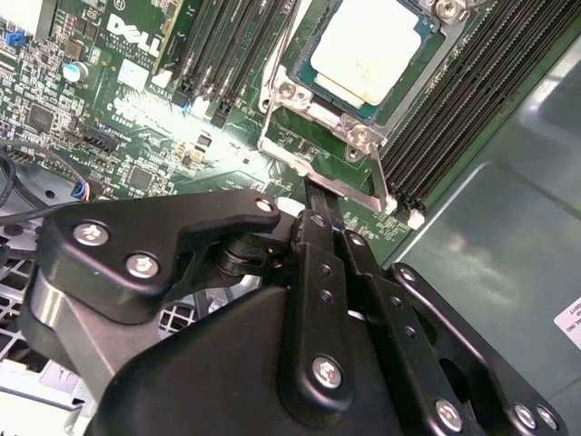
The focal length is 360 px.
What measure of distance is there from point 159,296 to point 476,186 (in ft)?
0.627

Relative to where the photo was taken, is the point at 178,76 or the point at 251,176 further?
the point at 251,176

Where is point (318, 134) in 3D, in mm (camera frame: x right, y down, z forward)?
(16, -46, 202)

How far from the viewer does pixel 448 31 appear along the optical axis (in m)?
0.177

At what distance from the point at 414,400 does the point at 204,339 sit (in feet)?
0.134

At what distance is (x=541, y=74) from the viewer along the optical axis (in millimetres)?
189

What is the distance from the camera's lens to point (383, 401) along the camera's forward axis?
71mm

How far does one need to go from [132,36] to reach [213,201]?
124mm

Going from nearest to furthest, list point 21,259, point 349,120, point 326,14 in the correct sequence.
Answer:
point 326,14, point 349,120, point 21,259

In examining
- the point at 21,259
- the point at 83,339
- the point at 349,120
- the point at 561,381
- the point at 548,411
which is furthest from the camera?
the point at 21,259

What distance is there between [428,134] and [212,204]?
14.6cm

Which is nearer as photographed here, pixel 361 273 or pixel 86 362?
pixel 86 362

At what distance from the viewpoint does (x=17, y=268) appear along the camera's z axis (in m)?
0.220

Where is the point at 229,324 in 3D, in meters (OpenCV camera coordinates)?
(-0.012, 0.021, 0.071)

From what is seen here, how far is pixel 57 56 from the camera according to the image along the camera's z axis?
178 millimetres

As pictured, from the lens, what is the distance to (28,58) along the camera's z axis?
7.01 inches

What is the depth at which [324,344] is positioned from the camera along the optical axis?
0.223 ft

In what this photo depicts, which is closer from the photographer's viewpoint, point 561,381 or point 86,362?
point 86,362

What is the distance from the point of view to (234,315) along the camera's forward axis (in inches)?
2.92

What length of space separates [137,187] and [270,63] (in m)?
0.106

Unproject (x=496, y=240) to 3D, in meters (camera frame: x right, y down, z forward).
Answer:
(0.101, 0.012, 0.174)

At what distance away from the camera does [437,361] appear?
0.080 metres
